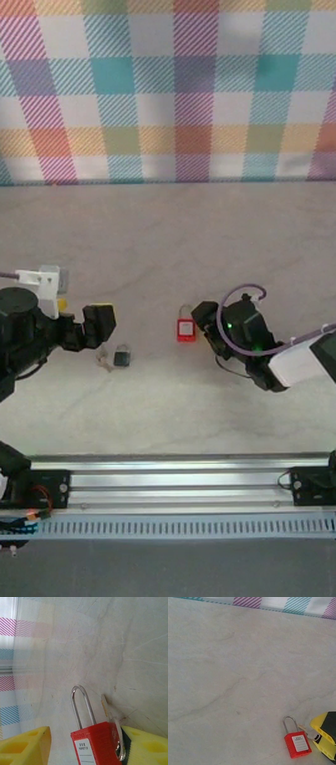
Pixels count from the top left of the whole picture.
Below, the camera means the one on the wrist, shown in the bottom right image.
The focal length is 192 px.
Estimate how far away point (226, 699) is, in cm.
38.2
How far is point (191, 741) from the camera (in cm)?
31.6
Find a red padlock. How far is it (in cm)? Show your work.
Location: (297, 743)
Endpoints: (284, 739), (304, 732)
Apparent span = √((304 - 284)² + (739 - 732)²) = 21 px
Actual span ≈ 4.3 cm
Depth = focal length · actual span / apparent span = 192 · 4.3 / 21 = 39.3 cm
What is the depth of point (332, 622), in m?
0.72
